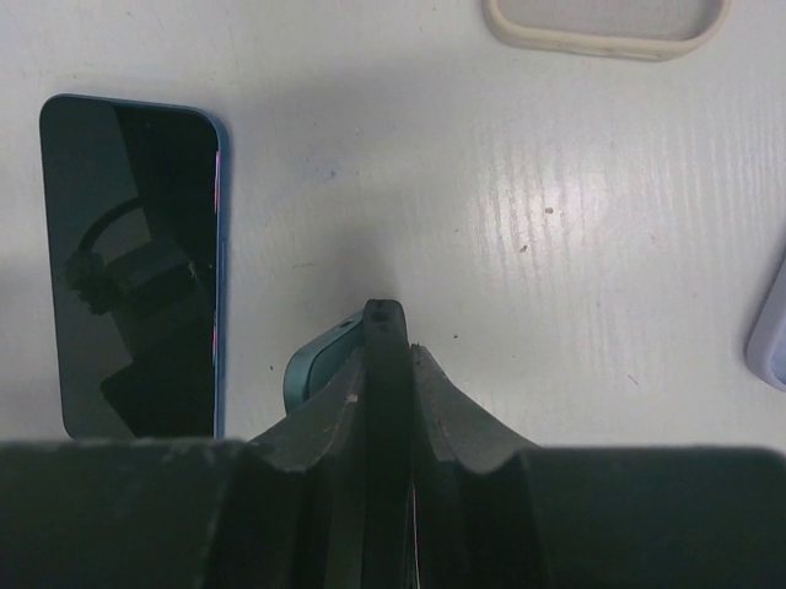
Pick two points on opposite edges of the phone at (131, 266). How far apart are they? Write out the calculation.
Physical span ≈ 7.0 cm
Endpoints: (50, 266), (225, 266)
Apparent span = 225 - 50 = 175 px
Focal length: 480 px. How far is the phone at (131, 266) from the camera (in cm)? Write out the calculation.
Distance = focal length · physical span / apparent span = 480 · 7.0 / 175 = 19.2 cm
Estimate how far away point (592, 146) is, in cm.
16.8
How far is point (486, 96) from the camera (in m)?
0.167
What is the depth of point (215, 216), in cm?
17.9
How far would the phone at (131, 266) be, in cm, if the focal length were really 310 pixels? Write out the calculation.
Distance = focal length · physical span / apparent span = 310 · 7.0 / 175 = 12.4 cm
